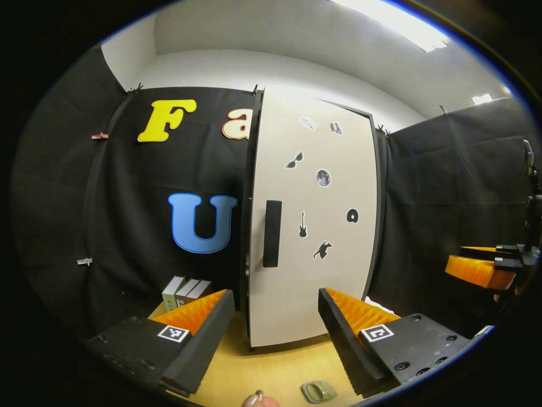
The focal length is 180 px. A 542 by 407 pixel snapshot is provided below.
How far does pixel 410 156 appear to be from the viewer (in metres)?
0.909

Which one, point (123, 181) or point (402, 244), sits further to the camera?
point (402, 244)

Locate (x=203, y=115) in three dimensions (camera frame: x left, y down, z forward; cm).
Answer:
(36.2, -53.3, 81.5)

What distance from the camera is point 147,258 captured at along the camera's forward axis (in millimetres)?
662

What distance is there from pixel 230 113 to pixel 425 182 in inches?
48.12

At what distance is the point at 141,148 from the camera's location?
70.0 centimetres

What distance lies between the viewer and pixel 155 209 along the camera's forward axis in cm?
70.7

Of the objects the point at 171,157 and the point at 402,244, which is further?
the point at 402,244

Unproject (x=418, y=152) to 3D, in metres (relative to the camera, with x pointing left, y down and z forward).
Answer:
(-0.937, -0.372, 0.824)

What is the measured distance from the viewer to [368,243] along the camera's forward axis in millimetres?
445

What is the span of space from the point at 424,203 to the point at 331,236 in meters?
0.858

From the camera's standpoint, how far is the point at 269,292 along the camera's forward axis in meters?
0.361

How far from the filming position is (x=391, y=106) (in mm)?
1357

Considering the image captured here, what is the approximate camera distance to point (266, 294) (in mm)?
360

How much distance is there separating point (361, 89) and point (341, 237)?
1.750 meters

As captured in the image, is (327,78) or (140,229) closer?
(140,229)

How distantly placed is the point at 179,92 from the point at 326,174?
102.0 centimetres
